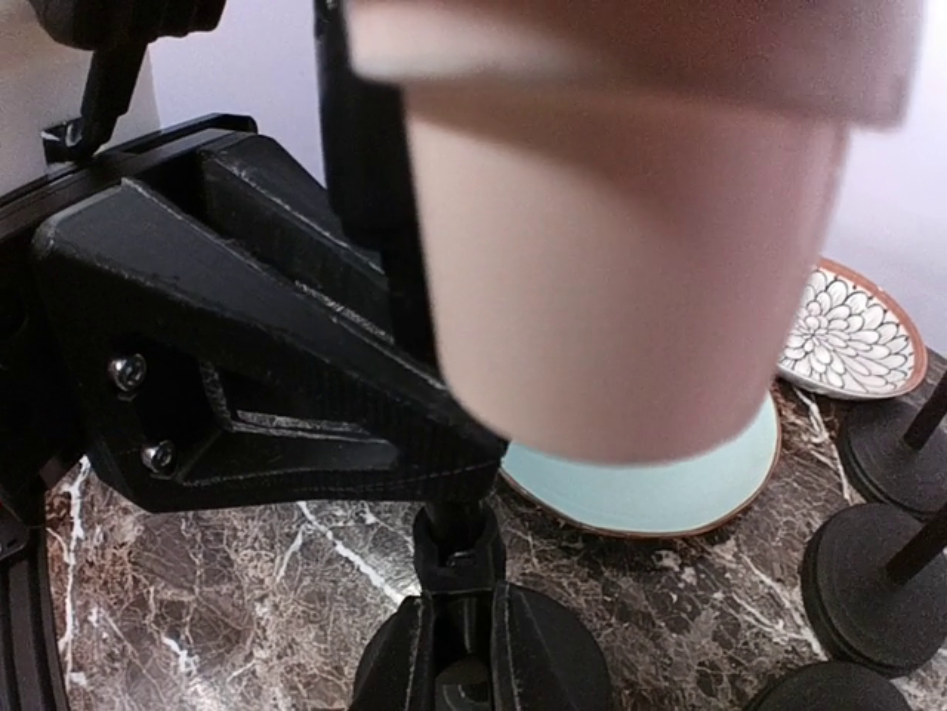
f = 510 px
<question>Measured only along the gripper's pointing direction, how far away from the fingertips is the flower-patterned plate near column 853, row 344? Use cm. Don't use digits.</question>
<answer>twenty-five centimetres</answer>
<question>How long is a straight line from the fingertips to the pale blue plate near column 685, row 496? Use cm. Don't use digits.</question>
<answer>twenty-one centimetres</answer>
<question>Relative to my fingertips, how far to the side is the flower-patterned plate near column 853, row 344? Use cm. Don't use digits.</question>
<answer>right: thirty-four centimetres</answer>
